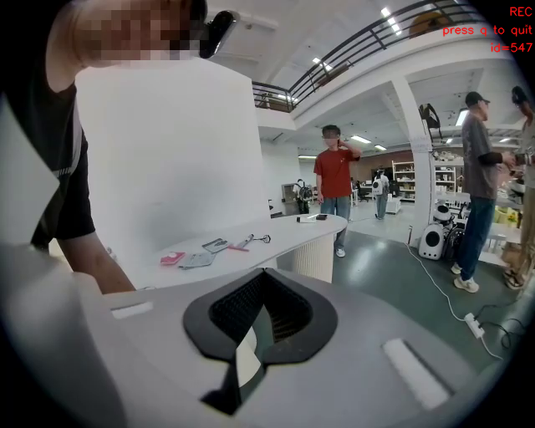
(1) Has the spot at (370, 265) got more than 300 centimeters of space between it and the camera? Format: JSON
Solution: {"estimate": false}
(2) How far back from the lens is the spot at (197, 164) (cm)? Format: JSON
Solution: {"estimate_cm": 77.1}
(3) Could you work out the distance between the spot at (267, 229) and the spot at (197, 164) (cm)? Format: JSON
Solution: {"estimate_cm": 63.8}
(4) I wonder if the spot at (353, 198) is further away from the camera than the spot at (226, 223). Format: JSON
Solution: {"estimate": true}
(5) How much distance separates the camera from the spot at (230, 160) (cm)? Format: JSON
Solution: {"estimate_cm": 86.4}
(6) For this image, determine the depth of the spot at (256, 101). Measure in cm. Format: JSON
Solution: {"estimate_cm": 265.2}
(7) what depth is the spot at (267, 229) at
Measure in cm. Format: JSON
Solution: {"estimate_cm": 75.0}
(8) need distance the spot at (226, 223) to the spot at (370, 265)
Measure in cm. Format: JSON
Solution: {"estimate_cm": 165.9}
